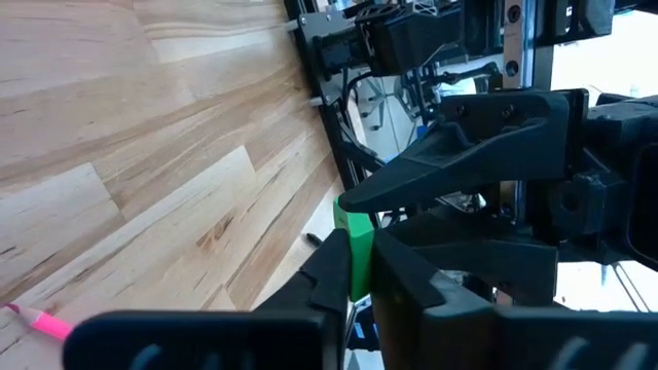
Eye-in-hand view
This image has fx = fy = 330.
* **farther target (point (x=348, y=130), point (x=302, y=143)):** Point (x=348, y=130)
* **camera distance difference point (x=160, y=288) vs point (x=524, y=261):** 9.1 centimetres
* **distance from camera to point (x=626, y=251):** 13.9 centimetres
* **point (x=67, y=49) z-depth:** 19.5 centimetres
* **point (x=354, y=182) z distance from camera:** 54.6 centimetres
